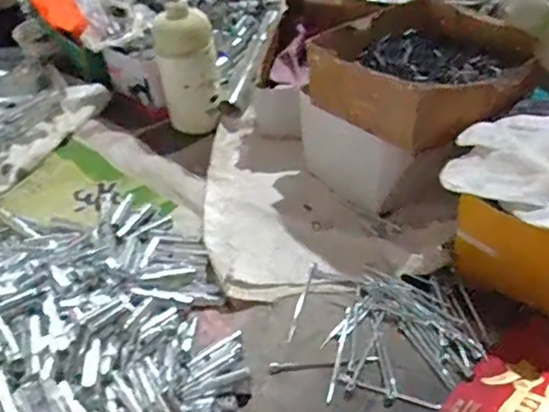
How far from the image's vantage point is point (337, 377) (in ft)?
1.435

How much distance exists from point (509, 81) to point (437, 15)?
16.4 centimetres

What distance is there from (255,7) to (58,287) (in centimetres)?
51.3

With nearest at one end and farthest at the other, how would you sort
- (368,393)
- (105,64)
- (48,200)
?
(368,393) < (48,200) < (105,64)

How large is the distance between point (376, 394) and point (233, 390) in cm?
10.6

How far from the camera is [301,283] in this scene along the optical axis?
52.1 centimetres

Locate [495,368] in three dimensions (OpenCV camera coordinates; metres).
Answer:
(0.163, 0.120, 0.419)

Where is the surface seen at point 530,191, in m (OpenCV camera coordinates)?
(0.191, -0.011, 0.428)

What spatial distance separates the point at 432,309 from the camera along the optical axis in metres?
0.466

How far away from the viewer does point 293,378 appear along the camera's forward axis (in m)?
0.445

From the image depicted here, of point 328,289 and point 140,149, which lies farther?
point 140,149

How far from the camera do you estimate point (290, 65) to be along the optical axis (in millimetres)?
712

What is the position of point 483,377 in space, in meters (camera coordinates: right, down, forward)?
(0.151, 0.124, 0.414)

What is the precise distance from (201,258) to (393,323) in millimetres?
187

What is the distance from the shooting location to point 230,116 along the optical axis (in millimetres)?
734

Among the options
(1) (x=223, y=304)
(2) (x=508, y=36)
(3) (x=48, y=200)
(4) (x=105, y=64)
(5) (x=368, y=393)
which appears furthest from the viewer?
(4) (x=105, y=64)

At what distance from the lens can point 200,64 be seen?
0.687m

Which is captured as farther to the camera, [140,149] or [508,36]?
[140,149]

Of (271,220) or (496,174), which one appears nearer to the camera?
(496,174)

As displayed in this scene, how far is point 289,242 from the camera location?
56.3 centimetres

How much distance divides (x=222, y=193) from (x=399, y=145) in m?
0.217

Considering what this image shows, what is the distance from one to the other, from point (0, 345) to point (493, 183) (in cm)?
37.3

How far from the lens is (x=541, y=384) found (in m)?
0.401
